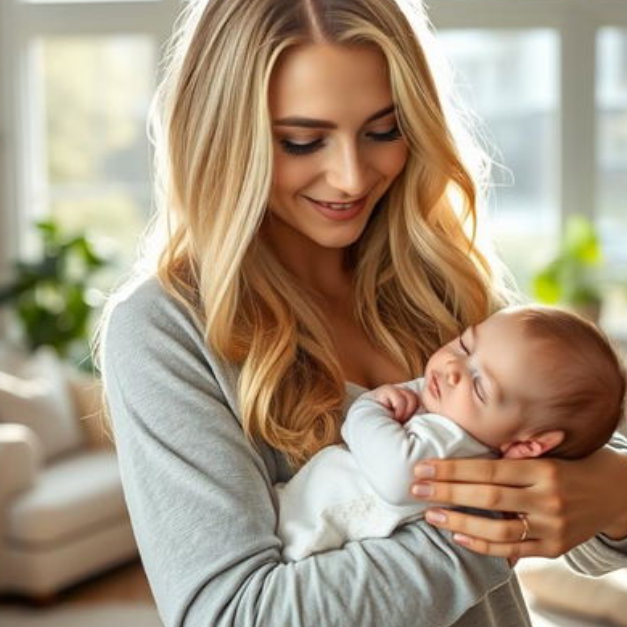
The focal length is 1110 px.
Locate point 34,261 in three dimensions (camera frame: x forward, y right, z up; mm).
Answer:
(5340, -1333, 250)

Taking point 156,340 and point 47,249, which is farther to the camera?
point 47,249

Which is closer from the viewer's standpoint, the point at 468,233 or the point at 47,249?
the point at 468,233

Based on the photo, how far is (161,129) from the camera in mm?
1255

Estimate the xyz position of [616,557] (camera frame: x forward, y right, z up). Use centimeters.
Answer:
(121, 33, -27)

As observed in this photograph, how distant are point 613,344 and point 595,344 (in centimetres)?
3

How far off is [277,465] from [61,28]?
5166 millimetres

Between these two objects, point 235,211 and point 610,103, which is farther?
point 610,103

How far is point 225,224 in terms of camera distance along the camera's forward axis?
1.16 m

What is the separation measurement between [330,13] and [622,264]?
5323 millimetres

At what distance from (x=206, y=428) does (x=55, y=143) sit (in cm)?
526

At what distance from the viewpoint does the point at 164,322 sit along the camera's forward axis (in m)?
1.10

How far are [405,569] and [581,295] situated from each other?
183 inches

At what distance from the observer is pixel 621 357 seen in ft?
4.06

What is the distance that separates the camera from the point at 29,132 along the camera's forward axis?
19.6ft

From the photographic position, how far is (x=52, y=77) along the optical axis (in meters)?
5.97

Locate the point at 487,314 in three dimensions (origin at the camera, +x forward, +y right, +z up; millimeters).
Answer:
(1364, 215, -1)

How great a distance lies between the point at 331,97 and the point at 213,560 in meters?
0.49

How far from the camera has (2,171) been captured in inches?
229

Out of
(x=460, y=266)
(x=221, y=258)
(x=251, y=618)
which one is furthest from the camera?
(x=460, y=266)

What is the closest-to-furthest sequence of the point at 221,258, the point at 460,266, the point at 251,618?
the point at 251,618 < the point at 221,258 < the point at 460,266

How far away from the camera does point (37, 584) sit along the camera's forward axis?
4.25 meters

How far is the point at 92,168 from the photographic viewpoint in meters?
6.05
